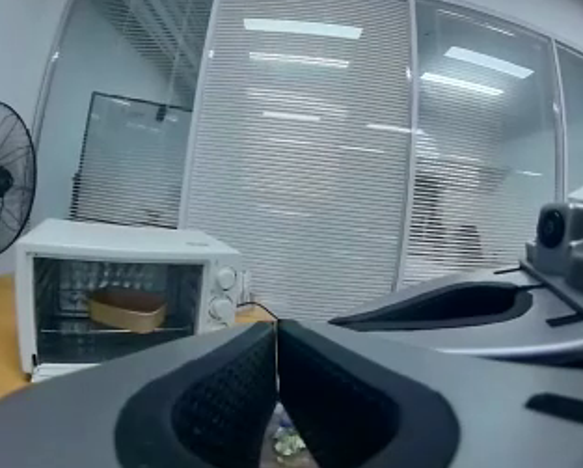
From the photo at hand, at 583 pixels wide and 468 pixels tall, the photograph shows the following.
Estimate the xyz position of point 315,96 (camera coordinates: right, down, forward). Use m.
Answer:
(0.126, -0.663, 1.249)

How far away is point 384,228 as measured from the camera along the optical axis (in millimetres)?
1343

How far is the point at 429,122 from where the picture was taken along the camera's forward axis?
1.277m

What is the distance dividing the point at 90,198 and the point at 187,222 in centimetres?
67.2

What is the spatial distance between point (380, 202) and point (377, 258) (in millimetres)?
270

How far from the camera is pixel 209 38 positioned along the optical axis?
3.857 ft

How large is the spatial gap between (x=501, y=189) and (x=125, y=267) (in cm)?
172.7

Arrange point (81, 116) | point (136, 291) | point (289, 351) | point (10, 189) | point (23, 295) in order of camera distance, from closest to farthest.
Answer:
point (289, 351) → point (23, 295) → point (136, 291) → point (10, 189) → point (81, 116)

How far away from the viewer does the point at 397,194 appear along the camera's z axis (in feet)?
4.338

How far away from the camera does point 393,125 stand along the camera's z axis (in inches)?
50.27

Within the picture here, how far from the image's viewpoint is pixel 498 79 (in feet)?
4.080

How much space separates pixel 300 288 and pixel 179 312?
0.775 m

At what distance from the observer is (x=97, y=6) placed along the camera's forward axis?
116.3cm

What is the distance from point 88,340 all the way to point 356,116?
1.326m

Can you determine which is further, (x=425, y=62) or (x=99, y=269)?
(x=425, y=62)

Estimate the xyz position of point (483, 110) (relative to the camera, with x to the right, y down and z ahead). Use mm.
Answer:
(1057, -617, 1272)

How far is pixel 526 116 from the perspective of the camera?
1.272m

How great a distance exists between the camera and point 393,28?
1203 millimetres

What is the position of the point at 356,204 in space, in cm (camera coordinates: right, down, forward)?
(31.1, -13.7, 132.4)

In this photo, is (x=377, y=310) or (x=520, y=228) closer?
(x=377, y=310)

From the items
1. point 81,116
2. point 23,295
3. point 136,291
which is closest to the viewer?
point 23,295

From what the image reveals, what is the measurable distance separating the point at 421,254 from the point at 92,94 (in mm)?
2034

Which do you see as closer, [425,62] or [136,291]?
[136,291]
